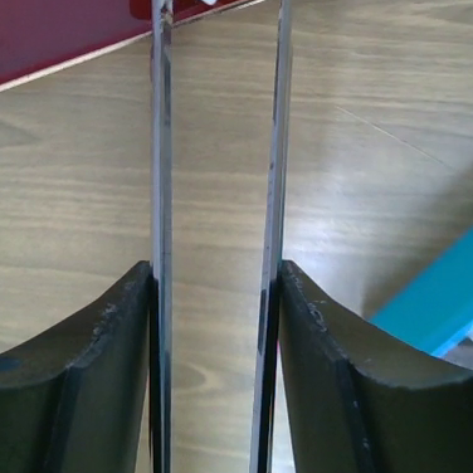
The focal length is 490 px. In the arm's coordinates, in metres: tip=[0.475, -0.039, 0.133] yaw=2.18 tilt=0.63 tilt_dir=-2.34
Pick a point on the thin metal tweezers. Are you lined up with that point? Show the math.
Thin metal tweezers: pixel (273, 294)
Spot straight below the gripper: (247, 188)
Offset right in the image ≈ 0.018 m
Offset up in the image ≈ -0.003 m
Image right, in the arm's axes = (cos(yaw), sin(yaw)) = (cos(2.18), sin(2.18)) = (-0.572, 0.820)
Image up, in the arm's axes = (-sin(yaw), cos(yaw)) = (-0.820, -0.572)
Move = offset right × image right + offset up × image up = 0.018 × (-0.572, 0.820) + (-0.003) × (-0.820, -0.572) = (-0.008, 0.016) m
New position = tip + move = (0.475, -0.039) + (-0.008, 0.016) = (0.467, -0.023) m
Distance to move = √((-0.008)² + 0.016²) = 0.018 m
Lined up (within 0.02 m)? 0.018 < 0.02, so yes
